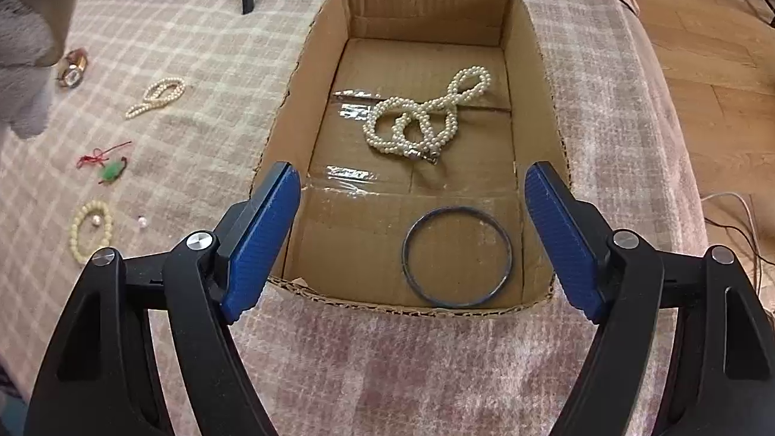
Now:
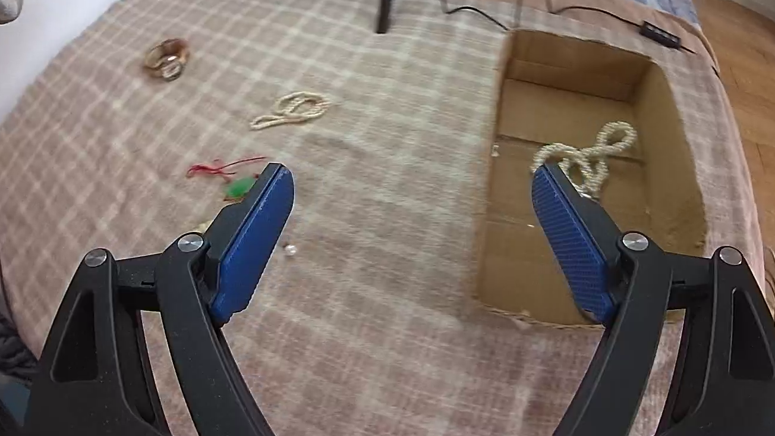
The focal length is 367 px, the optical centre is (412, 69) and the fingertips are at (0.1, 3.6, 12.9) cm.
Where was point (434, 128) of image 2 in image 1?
[272, 96]
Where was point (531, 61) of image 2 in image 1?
[373, 16]
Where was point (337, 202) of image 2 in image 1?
[180, 175]
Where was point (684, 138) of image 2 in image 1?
[550, 76]
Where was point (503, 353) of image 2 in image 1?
[326, 331]
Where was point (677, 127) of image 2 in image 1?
[538, 64]
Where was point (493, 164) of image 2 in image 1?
[320, 126]
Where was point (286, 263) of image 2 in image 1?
[140, 235]
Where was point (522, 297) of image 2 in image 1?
[343, 269]
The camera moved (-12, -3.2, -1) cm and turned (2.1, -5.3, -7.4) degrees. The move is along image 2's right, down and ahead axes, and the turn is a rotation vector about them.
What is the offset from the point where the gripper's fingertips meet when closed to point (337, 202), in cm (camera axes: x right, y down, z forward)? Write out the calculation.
Same point in image 1: (180, 175)
Lens distortion: too large to triangulate
Estimated depth ≈ 27.7 cm
Right of the camera ≈ -6.0 cm
Down from the camera ≈ 10.7 cm
From the fingertips = (right, down, depth) - fingertips = (-6.0, 10.7, 27.7) - (0.1, 3.6, 12.9) = (-6.1, 7.1, 14.8) cm
Between the fingers? no
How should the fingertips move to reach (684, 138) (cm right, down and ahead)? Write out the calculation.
Same point in image 1: (550, 76)
Lens distortion: too large to triangulate
Estimated depth ≈ 24.5 cm
Right of the camera ≈ 23.3 cm
Down from the camera ≈ 5.9 cm
From the fingertips = (right, down, depth) - fingertips = (23.3, 5.9, 24.5) - (0.1, 3.6, 12.9) = (23.2, 2.3, 11.6) cm
Between the fingers? no
